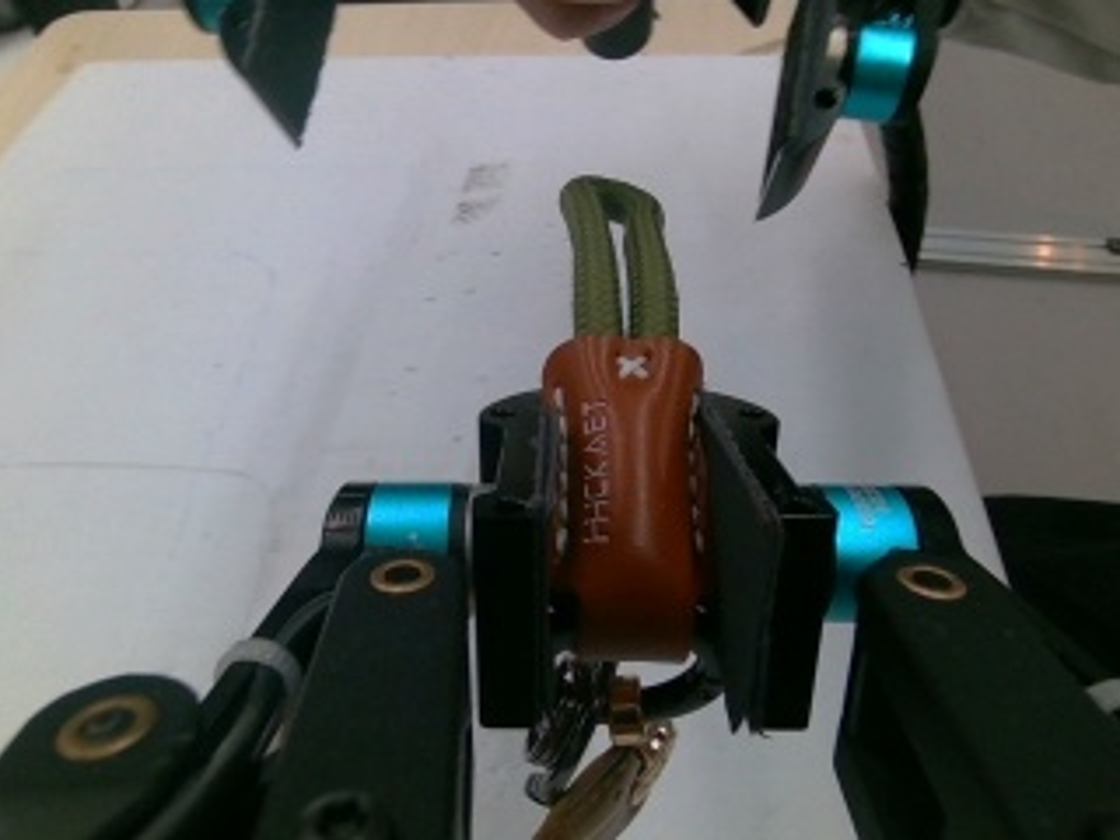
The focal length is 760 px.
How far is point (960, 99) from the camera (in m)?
1.478
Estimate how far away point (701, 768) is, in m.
0.229
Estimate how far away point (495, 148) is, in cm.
43.1
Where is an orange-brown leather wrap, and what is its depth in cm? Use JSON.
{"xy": [621, 390], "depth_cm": 10.2}
